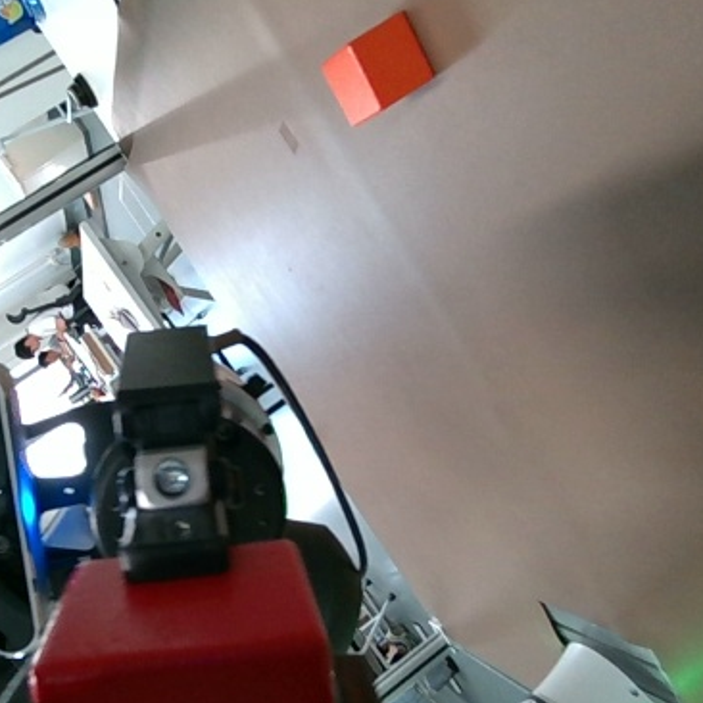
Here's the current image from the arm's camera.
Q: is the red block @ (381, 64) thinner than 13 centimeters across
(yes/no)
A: Yes.
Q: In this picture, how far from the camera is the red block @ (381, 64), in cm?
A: Approx. 50.3 centimeters.
